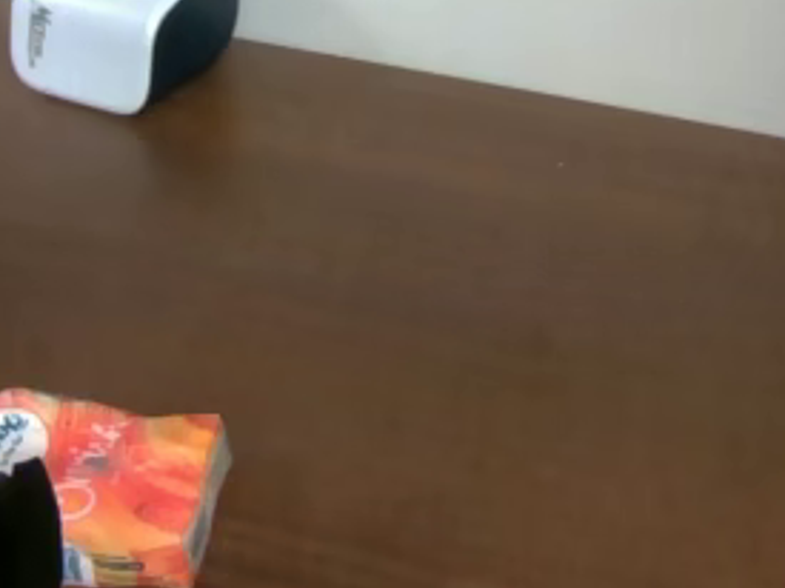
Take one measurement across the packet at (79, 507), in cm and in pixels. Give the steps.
Real size ≈ 5.4 cm
Edge pixels: (69, 584), (93, 403)
Size in pixels = sqrt((93 - 69)^2 + (584 - 403)^2) = 183 px
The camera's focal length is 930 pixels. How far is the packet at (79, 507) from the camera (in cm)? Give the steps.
Distance = focal length * real size / size in pixels = 930 * 5.4 / 183 = 27.4 cm
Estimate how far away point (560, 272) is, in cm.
44.6
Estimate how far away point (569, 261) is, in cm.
45.5
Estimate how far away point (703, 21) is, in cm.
59.7
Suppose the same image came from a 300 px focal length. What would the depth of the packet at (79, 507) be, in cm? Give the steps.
Distance = focal length * real size / size in pixels = 300 * 5.4 / 183 = 8.9 cm
